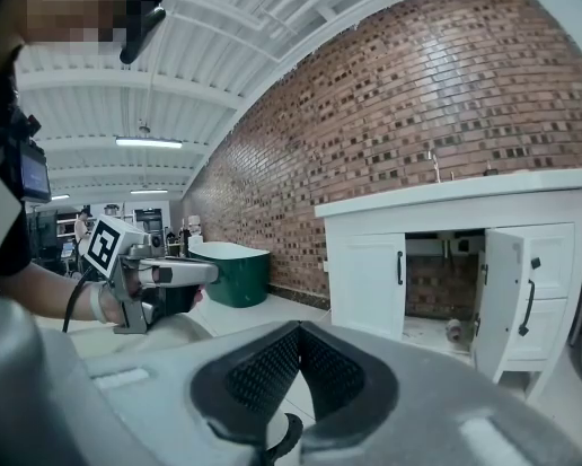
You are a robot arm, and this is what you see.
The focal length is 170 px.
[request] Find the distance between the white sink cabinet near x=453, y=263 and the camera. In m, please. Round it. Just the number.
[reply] 0.7
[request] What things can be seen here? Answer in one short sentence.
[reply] There is a white cabinet, a faucet, a green bathtub, a brick wall, ceiling lights, a gripper, a marker and people.
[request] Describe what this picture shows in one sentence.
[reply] A gripper's view of a large room with a brick wall, a white cabinet with one door open, a green tub, and a person on the left with a device bearing a black-and-white marker by their hand.
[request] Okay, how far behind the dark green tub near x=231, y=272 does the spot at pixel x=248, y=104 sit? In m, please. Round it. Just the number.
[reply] 0.5
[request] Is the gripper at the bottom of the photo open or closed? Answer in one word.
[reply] Closed
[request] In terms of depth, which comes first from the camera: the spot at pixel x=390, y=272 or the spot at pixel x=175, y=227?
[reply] spot at pixel x=390, y=272
